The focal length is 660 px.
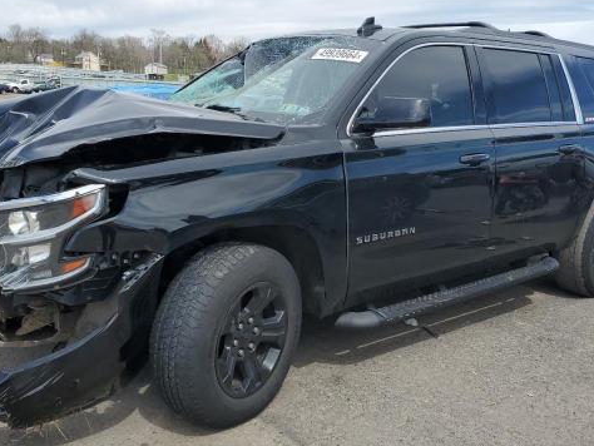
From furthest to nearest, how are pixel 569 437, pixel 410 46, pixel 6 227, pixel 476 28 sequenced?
pixel 476 28 > pixel 410 46 > pixel 569 437 > pixel 6 227

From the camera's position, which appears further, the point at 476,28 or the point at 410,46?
the point at 476,28

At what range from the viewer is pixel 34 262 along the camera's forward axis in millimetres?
2655

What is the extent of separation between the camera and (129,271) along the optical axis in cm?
276

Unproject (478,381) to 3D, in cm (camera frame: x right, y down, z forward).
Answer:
(104, 91, 379)

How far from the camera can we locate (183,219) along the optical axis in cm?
280

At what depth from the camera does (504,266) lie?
4.76 metres

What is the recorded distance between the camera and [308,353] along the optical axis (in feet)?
13.2

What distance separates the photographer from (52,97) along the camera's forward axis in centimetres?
354

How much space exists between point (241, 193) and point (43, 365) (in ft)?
3.56

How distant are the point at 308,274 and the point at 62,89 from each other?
5.53ft

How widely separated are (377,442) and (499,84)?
2500 mm

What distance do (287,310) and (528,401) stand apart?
145cm

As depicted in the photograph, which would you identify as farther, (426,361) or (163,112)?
(426,361)

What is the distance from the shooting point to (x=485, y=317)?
484 centimetres

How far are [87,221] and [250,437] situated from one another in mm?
1261

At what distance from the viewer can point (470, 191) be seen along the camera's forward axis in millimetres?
3972

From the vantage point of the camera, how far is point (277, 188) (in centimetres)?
308

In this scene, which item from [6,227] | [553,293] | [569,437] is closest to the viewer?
[6,227]

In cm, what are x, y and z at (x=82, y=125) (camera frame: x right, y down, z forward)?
(-94, -43, 289)

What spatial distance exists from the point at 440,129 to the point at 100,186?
2077 millimetres

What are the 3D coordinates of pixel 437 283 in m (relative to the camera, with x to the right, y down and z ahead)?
(0.90, 0.39, 4.22)

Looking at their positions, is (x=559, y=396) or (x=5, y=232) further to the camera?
(x=559, y=396)
